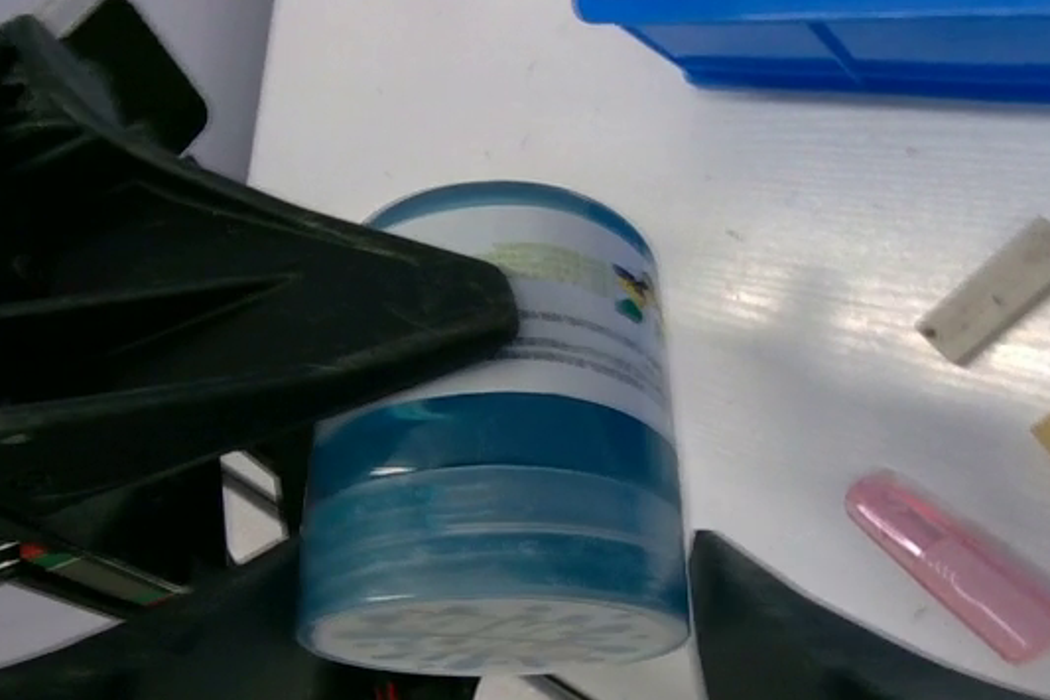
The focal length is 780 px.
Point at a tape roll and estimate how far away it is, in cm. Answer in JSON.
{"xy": [495, 525], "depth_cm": 10.4}
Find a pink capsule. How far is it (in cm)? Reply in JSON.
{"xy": [1007, 604], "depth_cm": 27.0}
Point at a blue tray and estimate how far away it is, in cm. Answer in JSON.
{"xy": [1039, 42], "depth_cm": 22.8}
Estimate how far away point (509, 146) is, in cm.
43.4
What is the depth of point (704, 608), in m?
0.136
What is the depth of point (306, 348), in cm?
11.1
